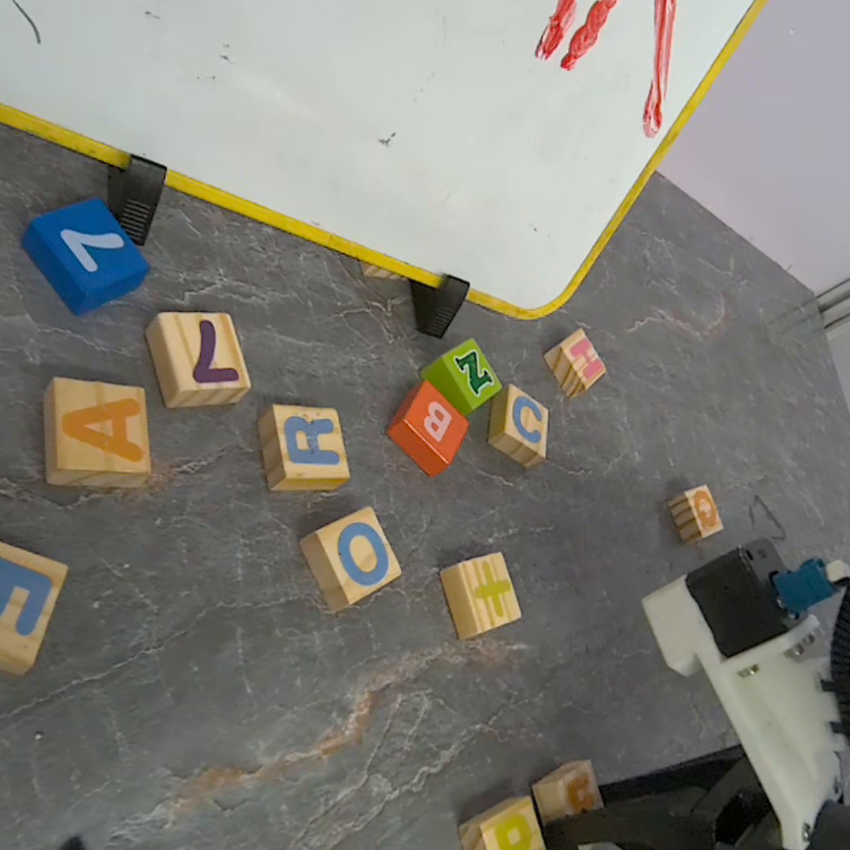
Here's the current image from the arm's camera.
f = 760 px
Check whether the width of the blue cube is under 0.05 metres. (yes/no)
Yes

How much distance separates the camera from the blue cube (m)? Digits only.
0.272

